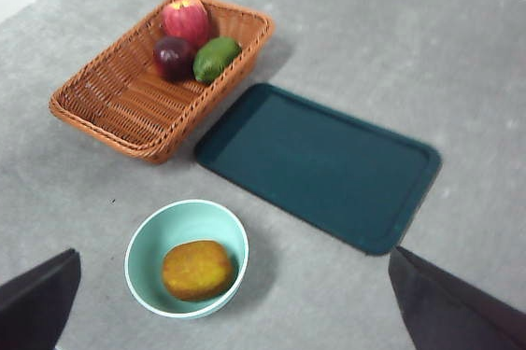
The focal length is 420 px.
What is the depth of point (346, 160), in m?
0.507
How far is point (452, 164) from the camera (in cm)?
48.7
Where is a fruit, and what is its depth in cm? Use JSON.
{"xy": [184, 16], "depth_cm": 61.0}
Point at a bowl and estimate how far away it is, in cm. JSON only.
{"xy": [186, 221], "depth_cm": 45.7}
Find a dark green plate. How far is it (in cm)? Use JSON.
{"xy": [346, 175], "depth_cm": 49.5}
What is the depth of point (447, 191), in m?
0.468
